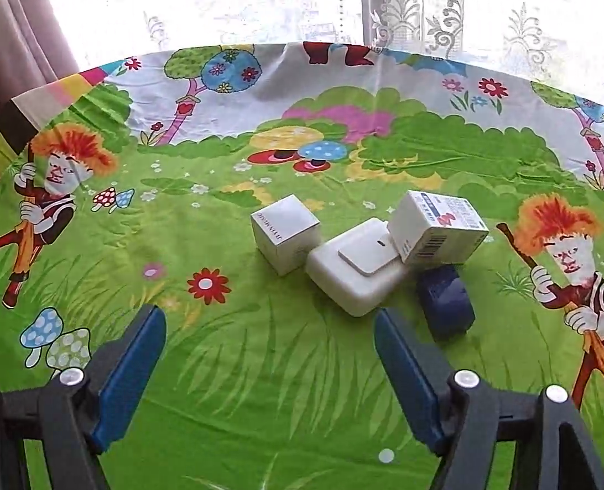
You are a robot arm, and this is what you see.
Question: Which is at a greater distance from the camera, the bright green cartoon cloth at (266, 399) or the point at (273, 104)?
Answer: The point at (273, 104) lies farther out.

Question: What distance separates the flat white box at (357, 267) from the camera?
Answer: Roughly 0.242 m.

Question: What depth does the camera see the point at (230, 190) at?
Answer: 0.349 m or so.

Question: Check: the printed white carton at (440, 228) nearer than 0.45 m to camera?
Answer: yes

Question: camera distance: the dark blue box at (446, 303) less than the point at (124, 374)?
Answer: no

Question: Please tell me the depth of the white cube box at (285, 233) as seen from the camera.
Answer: It's roughly 0.251 m from the lens.

